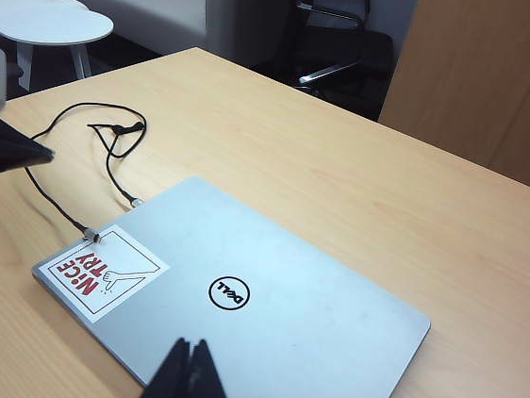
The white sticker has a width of 8.9 cm.
